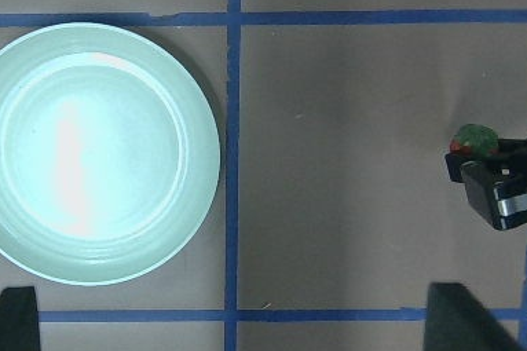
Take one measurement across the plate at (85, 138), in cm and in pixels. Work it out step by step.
Physical span ≈ 19.8 cm
Opposite edges: (85, 24), (85, 284)
Span in pixels = 284 - 24 = 260 px
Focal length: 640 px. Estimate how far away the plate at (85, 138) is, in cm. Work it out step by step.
Depth = focal length × physical span / span in pixels = 640 × 19.8 / 260 = 48.7 cm
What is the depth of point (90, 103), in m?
0.488
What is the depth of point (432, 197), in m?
0.505
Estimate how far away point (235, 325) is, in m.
0.527
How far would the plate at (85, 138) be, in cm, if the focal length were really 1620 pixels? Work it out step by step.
Depth = focal length × physical span / span in pixels = 1620 × 19.8 / 260 = 123.4 cm
